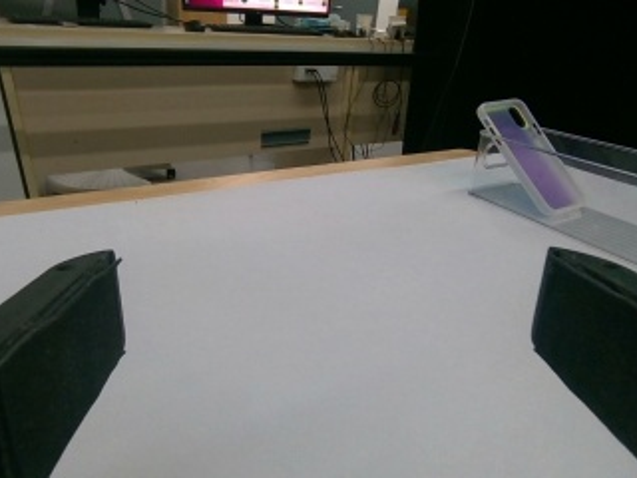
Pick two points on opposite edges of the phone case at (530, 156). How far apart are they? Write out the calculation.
Real size ≈ 14.9 cm
Edges: (496, 101), (566, 212)
Apparent size = sqrt((566 - 496)^2 + (212 - 101)^2) = 131 px
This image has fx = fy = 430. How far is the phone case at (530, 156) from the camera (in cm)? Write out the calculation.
Depth = focal length * real size / apparent size = 430 * 14.9 / 131 = 48.9 cm
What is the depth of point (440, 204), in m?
0.472
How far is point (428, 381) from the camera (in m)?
0.232
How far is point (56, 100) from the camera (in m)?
1.261
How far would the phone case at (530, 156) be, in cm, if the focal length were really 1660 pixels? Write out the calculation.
Depth = focal length * real size / apparent size = 1660 * 14.9 / 131 = 188.8 cm
